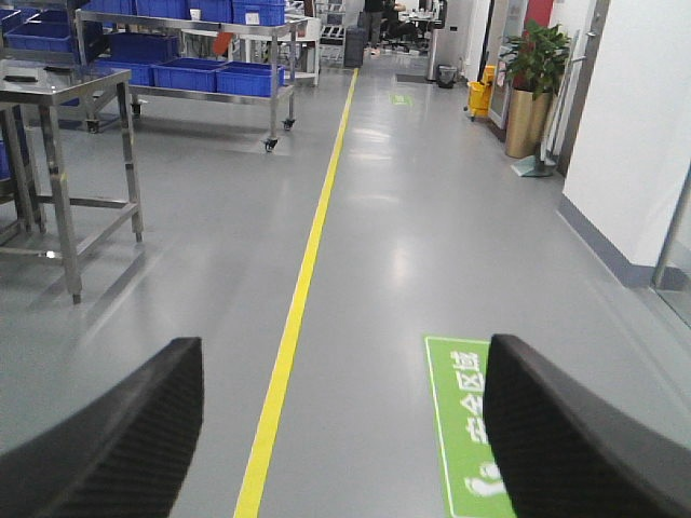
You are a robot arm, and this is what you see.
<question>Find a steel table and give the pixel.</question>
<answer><65, 217></answer>
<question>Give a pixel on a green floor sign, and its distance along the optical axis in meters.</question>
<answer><463, 422>, 1.58 m</answer>
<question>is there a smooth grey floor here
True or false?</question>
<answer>True</answer>
